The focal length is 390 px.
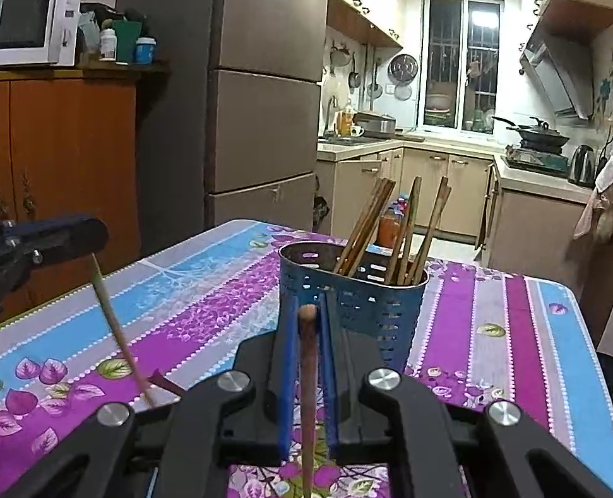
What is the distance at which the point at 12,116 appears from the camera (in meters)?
0.671

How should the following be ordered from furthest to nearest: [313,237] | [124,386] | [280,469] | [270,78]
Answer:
[270,78] → [313,237] → [124,386] → [280,469]

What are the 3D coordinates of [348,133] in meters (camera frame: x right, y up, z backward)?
(0.345, 0.934, -3.039)

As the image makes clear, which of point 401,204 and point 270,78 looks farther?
point 401,204

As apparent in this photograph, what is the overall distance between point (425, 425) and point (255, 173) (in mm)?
1147

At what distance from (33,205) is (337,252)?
0.807m

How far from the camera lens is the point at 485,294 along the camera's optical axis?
61.8cm

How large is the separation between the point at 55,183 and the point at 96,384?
27.47 inches

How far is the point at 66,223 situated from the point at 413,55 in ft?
12.141

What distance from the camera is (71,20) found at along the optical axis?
2.440 feet

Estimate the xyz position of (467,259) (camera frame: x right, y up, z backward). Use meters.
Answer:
(1.208, -0.097, -2.746)

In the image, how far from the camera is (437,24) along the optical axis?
306.7 centimetres

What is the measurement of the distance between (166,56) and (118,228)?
542mm

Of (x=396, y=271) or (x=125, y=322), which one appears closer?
(x=396, y=271)

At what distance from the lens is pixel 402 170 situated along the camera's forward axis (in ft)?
10.356

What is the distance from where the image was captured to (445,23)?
9.951ft

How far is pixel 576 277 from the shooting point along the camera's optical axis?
58.39 inches

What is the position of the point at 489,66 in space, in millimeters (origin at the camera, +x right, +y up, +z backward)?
(1722, 1668, -3035)

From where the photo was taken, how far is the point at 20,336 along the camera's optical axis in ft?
1.335

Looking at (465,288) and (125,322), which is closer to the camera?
(125,322)

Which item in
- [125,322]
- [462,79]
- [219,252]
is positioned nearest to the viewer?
[125,322]

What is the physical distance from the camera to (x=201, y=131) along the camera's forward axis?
1.013m

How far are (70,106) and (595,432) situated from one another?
1.193 m
